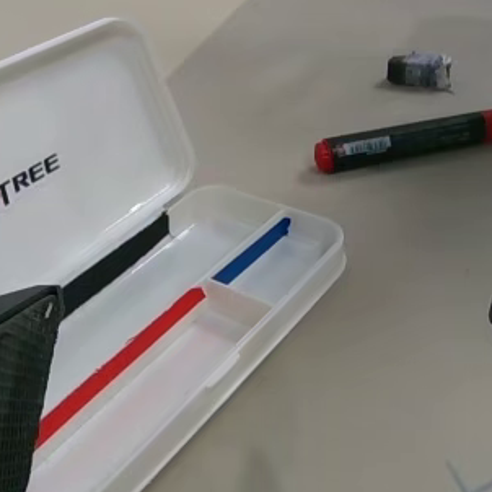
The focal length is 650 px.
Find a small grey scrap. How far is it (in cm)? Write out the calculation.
Pixel: (419, 69)
Endpoints: (388, 68), (450, 73)
Apparent span = √((450 − 388)² + (73 − 68)²) = 62 px
True span ≈ 3.9 cm
Depth = focal length × true span / apparent span = 650 × 3.9 / 62 = 40.9 cm
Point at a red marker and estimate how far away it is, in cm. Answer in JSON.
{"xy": [424, 140], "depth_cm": 33.7}
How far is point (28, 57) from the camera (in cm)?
23.3
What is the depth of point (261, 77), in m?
0.461
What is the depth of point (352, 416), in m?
0.224
